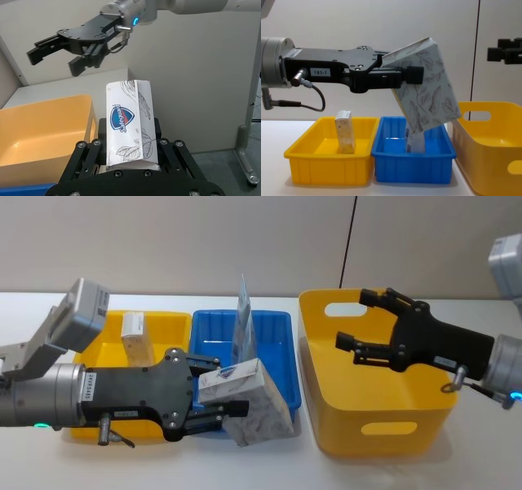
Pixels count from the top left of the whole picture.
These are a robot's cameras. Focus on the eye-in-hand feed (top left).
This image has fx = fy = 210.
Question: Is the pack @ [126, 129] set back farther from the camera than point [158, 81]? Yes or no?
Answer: no

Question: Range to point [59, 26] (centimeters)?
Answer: About 76 centimeters.

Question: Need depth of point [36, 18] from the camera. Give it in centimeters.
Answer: The camera is 74 centimeters from point [36, 18].

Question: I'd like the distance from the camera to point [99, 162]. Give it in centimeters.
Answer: Depth: 14 centimeters.

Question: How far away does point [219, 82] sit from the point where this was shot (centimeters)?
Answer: Maybe 91 centimeters.

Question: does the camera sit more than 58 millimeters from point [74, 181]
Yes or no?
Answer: yes

